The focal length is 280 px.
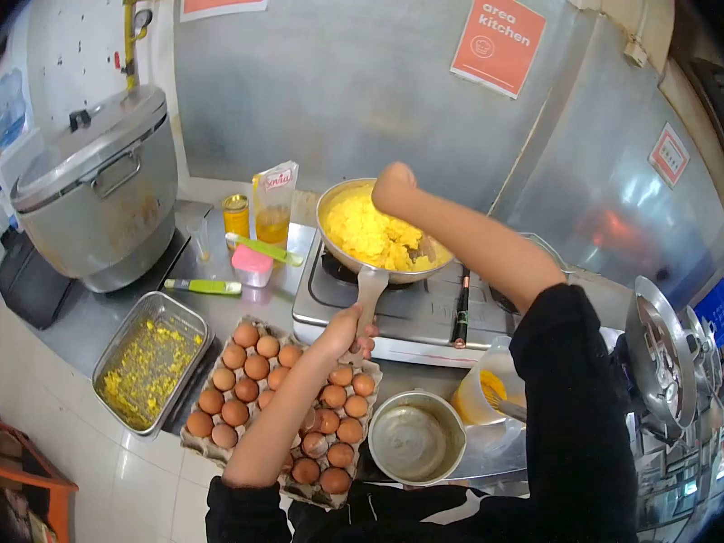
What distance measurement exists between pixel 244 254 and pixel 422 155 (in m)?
0.58

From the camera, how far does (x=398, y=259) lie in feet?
1.93

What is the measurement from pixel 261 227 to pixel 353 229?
0.782 feet

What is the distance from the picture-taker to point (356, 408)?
445 mm

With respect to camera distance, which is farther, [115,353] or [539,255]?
[115,353]

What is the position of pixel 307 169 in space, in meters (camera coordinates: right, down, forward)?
(-0.182, -0.343, 0.880)

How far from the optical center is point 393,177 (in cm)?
35.3

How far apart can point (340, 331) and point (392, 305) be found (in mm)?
252

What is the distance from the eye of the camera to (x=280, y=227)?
689 millimetres

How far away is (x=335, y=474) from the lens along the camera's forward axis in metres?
0.35

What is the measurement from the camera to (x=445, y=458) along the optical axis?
0.46 m

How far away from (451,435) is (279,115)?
93.3cm

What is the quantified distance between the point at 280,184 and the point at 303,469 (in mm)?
585

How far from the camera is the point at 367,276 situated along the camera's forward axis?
469 millimetres

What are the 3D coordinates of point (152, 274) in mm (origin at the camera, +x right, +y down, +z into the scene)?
(-604, 3, 635)

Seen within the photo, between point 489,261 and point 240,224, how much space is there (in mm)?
608

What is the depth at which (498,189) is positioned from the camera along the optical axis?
2.707 ft

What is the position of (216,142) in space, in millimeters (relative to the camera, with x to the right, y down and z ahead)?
(-478, -432, 759)

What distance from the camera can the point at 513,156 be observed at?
2.366 ft
